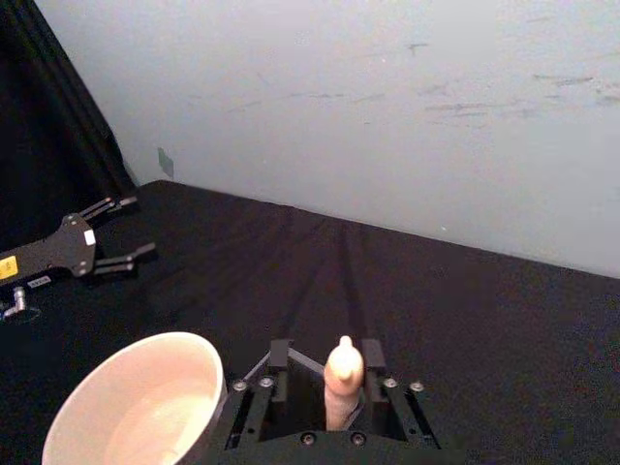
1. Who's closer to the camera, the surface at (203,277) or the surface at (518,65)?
surface at (518,65)
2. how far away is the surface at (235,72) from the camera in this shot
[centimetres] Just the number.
53
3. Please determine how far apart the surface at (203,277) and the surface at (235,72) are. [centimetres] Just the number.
29
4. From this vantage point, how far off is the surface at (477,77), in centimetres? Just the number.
34
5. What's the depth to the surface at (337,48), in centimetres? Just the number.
41
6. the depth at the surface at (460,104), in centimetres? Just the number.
36
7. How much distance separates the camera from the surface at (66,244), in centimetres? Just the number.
38
